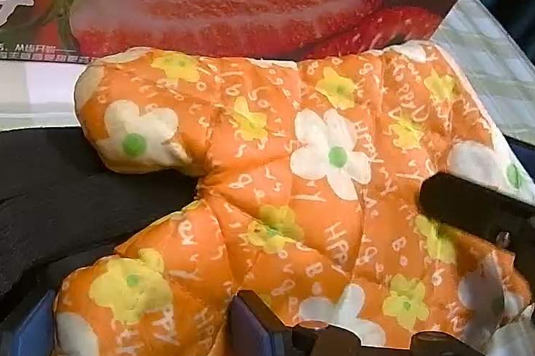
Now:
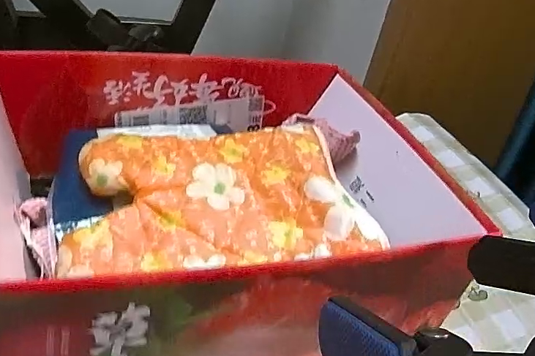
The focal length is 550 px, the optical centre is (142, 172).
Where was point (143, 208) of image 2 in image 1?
out of view
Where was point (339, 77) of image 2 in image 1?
out of view
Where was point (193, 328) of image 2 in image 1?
out of view
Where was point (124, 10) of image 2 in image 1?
out of view
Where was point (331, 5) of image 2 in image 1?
out of view
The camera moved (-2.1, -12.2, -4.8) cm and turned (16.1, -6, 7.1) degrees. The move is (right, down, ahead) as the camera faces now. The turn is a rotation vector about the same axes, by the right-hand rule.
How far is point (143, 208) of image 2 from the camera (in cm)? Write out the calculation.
In image 1: out of view, so can't triangulate
Depth by eye: about 33.1 cm
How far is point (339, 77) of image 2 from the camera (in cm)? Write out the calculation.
In image 1: out of view, so can't triangulate
Depth by eye: about 46.1 cm
